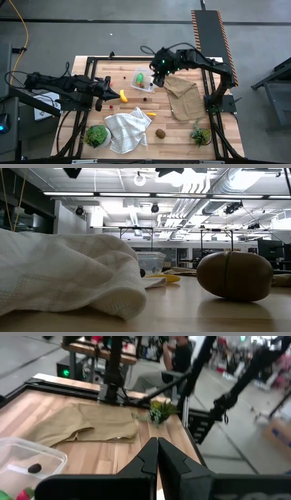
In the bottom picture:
- In the gripper's own frame, what is the left/right and up/down move toward the dark berry located at 33,468 (mm)?
- Move the gripper 290 mm to the left and 181 mm down.
- How far to go forward till I'm level with the dark berry located at 33,468 (mm)?
- I'd say 200 mm.
